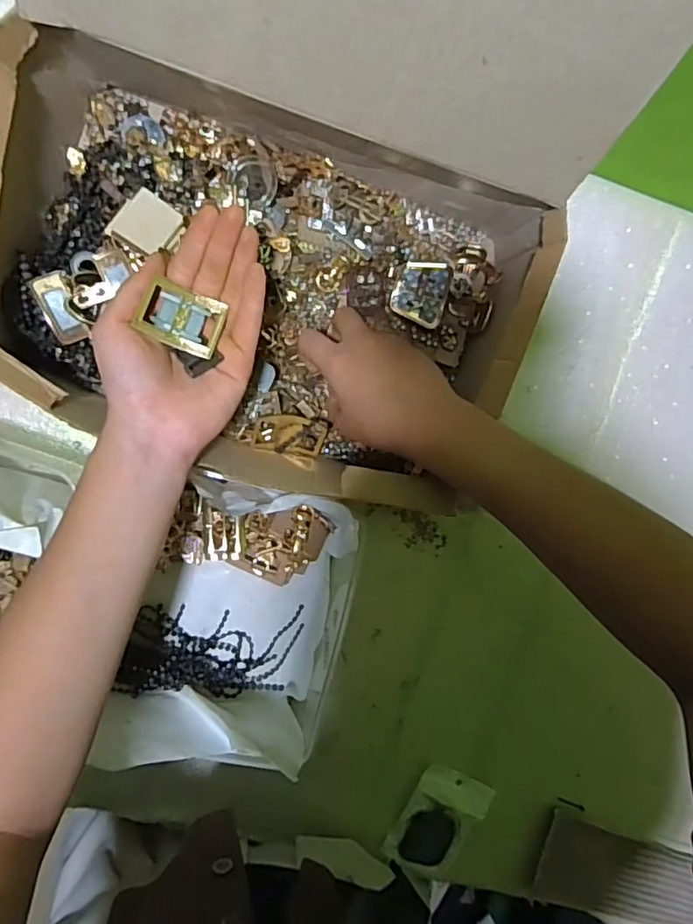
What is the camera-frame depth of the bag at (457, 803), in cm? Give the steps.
Edge pixels: (463, 773), (407, 870)
True size parallel to the image plane: about 9.9 cm
Apparent size = sqrt((463 - 407)^2 + (870 - 773)^2) = 112 px
Focal length: about 580 px
Distance = focal length * true size / apparent size = 580 * 9.9 / 112 = 51.3 cm
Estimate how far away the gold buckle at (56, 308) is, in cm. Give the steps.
Edge pixels: (45, 274), (73, 343)
True size parallel to the image plane: about 4.8 cm
Apparent size = sqrt((73 - 45)^2 + (343 - 274)^2) = 74 px
Distance = focal length * true size / apparent size = 580 * 4.8 / 74 = 37.6 cm
